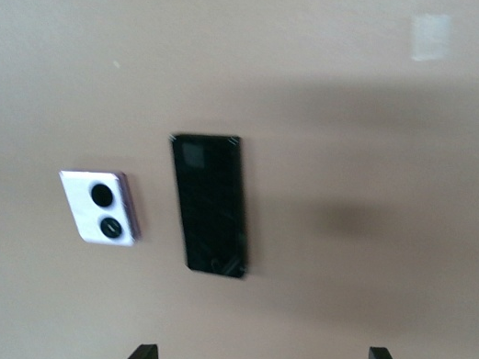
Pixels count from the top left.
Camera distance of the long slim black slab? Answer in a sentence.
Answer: The long slim black slab has a depth from the camera of 14.4 inches.
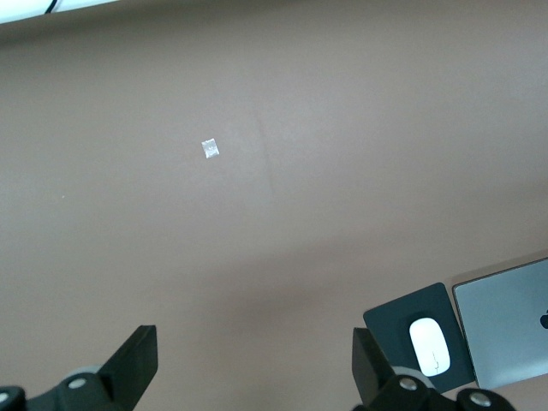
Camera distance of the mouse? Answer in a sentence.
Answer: The mouse has a depth from the camera of 23.8 inches.
